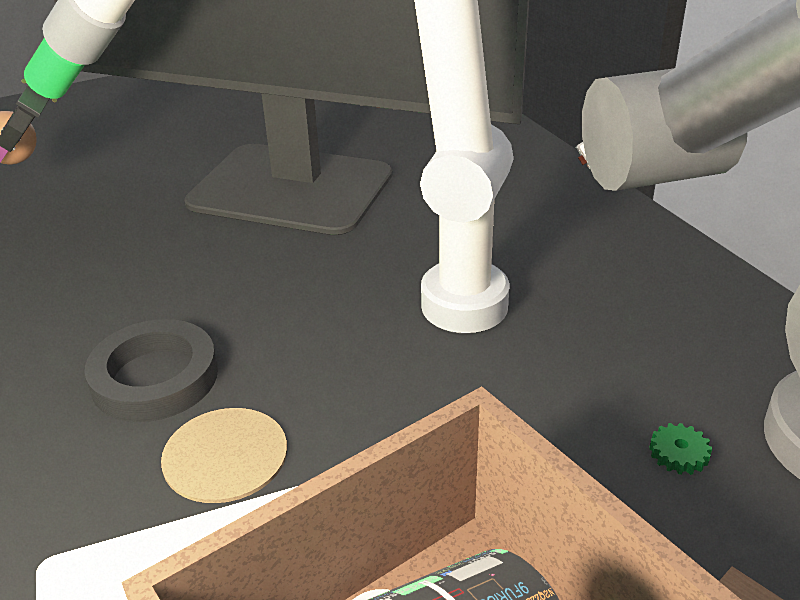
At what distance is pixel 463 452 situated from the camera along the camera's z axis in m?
0.602

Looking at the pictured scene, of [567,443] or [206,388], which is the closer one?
[567,443]

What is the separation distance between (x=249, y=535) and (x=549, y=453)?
191mm

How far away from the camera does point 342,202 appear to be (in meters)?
1.025

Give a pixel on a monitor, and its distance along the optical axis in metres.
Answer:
(296, 74), 0.972 metres

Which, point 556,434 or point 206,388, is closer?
point 556,434

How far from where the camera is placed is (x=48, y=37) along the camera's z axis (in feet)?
2.696

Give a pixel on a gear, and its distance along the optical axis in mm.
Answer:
[680,448], 698 mm

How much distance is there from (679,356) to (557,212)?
27.1cm

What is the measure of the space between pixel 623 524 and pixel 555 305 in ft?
1.279

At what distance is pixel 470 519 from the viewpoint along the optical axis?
2.141ft

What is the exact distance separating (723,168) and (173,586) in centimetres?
56.5

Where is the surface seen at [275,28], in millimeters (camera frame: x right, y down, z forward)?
(-135, -295, 948)

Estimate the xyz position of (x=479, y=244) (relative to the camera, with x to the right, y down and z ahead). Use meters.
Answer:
(0.073, -0.051, 0.798)

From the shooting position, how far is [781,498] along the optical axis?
0.669m

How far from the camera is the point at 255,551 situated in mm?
517

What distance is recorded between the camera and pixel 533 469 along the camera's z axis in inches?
22.06

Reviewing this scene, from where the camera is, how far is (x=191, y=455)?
71.4cm

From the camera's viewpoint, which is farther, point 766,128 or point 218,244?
point 766,128
